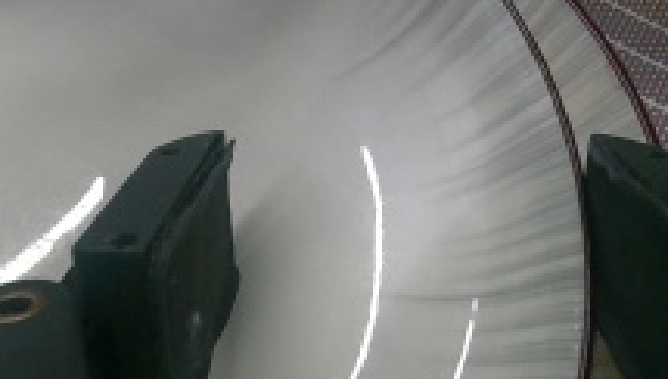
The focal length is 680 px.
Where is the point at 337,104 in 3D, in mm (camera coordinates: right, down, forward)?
(1, -18, 145)

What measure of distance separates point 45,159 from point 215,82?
3.9 centimetres

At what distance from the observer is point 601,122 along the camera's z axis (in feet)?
0.369

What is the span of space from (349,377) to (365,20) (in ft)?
0.247

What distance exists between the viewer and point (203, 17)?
15.6 cm

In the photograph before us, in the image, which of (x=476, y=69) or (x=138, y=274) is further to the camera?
(x=476, y=69)

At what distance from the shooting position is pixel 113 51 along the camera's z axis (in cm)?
15.5

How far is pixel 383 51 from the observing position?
14.4 centimetres

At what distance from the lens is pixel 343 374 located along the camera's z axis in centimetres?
12.2

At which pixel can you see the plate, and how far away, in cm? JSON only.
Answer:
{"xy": [172, 23], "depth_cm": 15.7}

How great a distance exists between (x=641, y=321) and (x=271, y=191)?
2.99 inches

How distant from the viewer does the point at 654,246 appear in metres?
0.081

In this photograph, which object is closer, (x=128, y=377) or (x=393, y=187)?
(x=128, y=377)

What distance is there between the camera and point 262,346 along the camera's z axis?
0.119 meters

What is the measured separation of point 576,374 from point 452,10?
0.076 meters

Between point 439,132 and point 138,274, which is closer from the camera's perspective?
point 138,274

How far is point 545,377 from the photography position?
0.099m

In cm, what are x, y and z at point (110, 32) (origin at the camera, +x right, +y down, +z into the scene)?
(-5.1, -3.6, 15.6)
